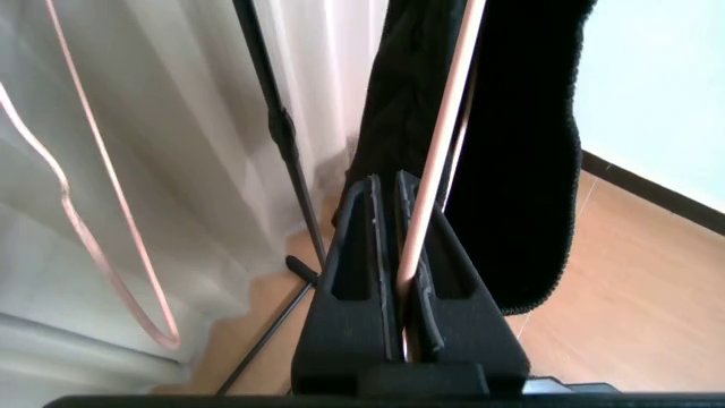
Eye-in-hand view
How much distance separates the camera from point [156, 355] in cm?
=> It's about 93.8 centimetres away.
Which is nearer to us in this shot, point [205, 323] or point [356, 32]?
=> Point [356, 32] is closer to the camera.
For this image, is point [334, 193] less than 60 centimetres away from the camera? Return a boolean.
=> False
